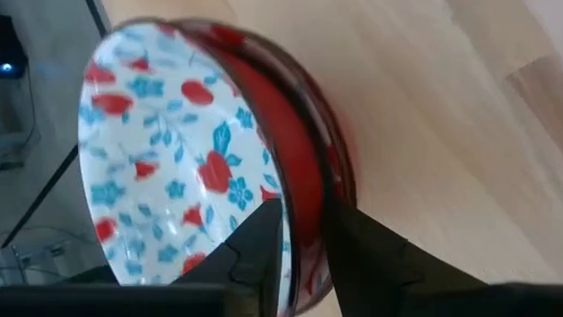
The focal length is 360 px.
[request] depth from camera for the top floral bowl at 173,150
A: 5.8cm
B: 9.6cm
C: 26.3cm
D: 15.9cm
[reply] D
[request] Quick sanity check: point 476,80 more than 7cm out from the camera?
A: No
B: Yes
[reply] B
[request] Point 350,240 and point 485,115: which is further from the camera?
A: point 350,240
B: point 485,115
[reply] B
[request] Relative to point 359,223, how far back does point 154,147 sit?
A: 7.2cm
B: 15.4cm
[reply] A
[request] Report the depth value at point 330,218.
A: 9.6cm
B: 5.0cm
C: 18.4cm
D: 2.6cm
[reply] A
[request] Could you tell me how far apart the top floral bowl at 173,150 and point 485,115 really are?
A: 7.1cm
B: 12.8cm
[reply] B
